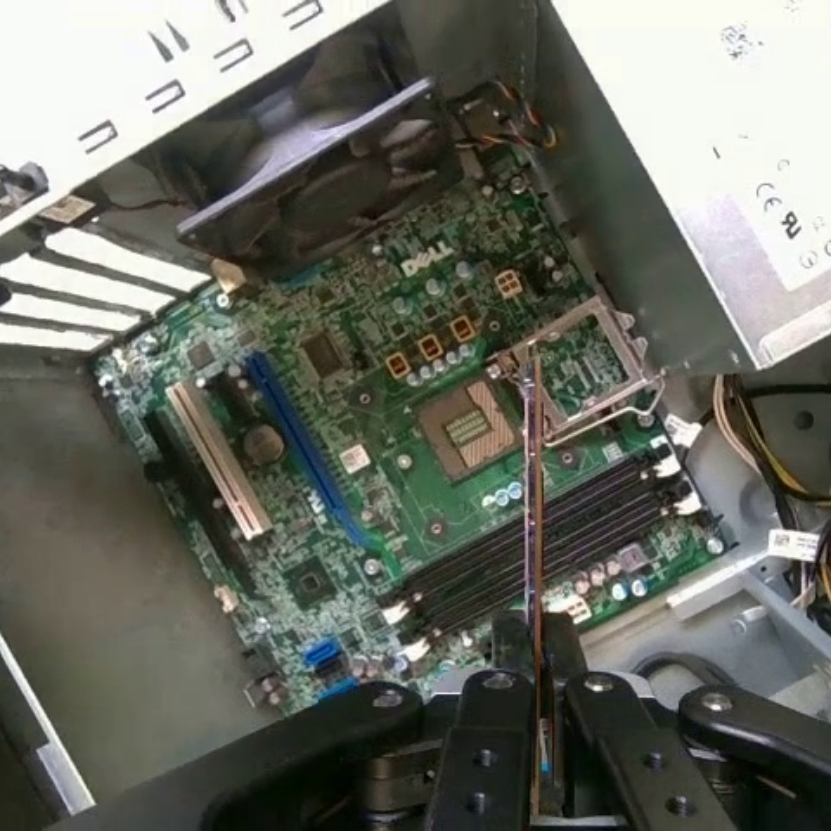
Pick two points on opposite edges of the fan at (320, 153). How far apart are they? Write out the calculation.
True size ≈ 8.8 cm
Opposite edges: (179, 233), (434, 89)
Apparent size = √((434 − 179)² + (233 − 89)²) = 293 px
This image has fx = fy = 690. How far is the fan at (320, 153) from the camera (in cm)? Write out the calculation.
Distance = focal length × true size / apparent size = 690 × 8.8 / 293 = 20.7 cm
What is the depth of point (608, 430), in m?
0.341
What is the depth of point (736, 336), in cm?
19.9
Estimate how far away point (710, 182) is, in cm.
19.5
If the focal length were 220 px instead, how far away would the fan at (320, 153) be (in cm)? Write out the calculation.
Distance = focal length × true size / apparent size = 220 × 8.8 / 293 = 6.6 cm
